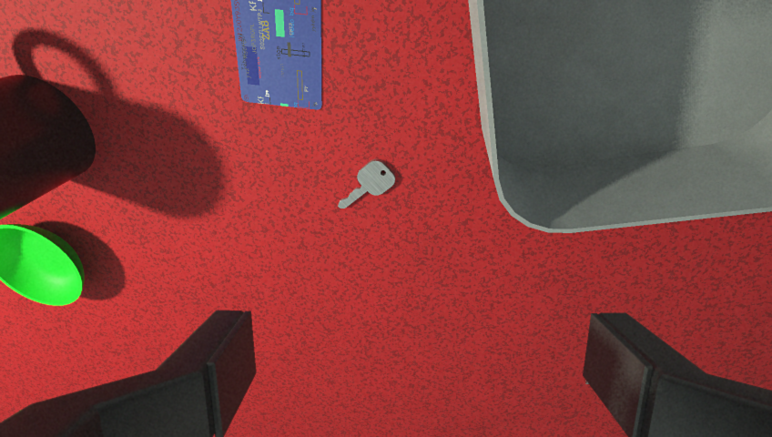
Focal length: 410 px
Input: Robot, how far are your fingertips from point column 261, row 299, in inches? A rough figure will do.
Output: 11 inches.
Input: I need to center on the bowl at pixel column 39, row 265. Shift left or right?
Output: Left, that's it.
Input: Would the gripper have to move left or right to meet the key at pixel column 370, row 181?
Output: That's left.
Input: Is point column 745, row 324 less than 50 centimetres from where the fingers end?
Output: yes
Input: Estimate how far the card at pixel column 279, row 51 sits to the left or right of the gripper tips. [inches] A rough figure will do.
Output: My estimate is 3 inches to the left.
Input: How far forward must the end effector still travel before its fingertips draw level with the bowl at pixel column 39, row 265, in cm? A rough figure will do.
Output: It's 24 centimetres.
